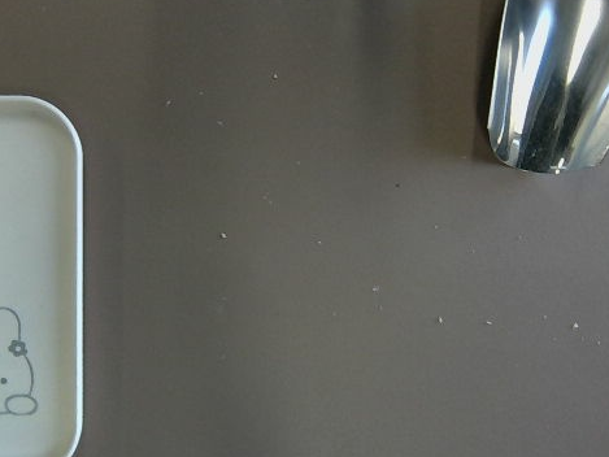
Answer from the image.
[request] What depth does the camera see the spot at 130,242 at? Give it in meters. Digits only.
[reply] 0.351
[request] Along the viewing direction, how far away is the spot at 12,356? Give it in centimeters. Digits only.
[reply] 34.9
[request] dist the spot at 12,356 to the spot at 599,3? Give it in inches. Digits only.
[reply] 15.3
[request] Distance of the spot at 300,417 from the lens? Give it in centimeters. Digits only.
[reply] 35.9
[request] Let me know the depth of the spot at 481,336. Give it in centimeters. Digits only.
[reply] 36.2
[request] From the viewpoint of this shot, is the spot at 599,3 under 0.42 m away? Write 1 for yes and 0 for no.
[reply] 1
